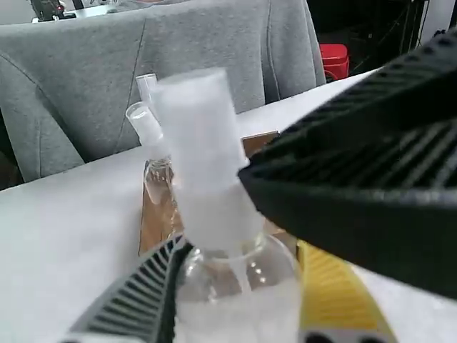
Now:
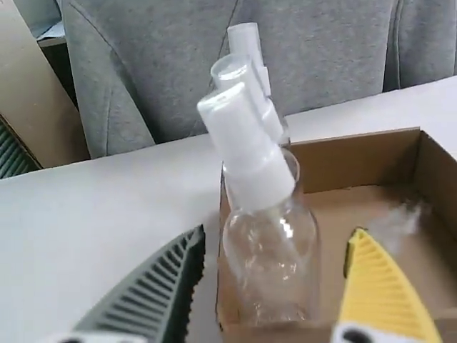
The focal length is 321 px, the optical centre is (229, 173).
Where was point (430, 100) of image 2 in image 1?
[296, 108]
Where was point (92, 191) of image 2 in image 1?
[32, 208]
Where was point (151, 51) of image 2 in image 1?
[72, 86]
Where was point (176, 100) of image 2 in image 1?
[99, 124]
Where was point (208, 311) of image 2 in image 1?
hidden
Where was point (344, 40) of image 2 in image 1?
[228, 68]
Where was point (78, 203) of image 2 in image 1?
[20, 219]
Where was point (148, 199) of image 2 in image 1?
[82, 208]
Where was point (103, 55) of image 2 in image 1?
[29, 92]
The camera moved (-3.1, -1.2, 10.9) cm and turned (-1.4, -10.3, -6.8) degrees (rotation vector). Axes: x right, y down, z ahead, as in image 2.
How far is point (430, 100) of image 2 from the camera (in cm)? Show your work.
Same point in image 1: (296, 108)
Lens distortion: small
Corrected for the turn = (296, 108) rotated by (1.4, 10.3, 6.8) degrees = (368, 108)
Parallax in x = 368 - 430 = -62 px
Pixels from centre = 368 - 229 = 139 px
Depth = (focal length * move right - pixels from centre * move ahead) / parallax = (321 * (-3.1) - 139 * 10.9) / (-62) = (-995.1 - 1515.1) / (-62) = -2510.2 / (-62) = 40.5 cm
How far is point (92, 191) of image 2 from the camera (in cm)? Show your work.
Same point in image 1: (32, 208)
Lens distortion: small
Corrected for the turn = (32, 208) rotated by (1.4, 10.3, 6.8) degrees = (102, 179)
Parallax in y = 179 - 191 = -12 px
Pixels from centre = 179 - 173 = 6 px
Depth = (focal length * move down - pixels from centre * move ahead) / parallax = (321 * (-1.2) - 6 * 10.9) / (-12) = (-385.2 - 65.4) / (-12) = -450.6 / (-12) = 37.6 cm
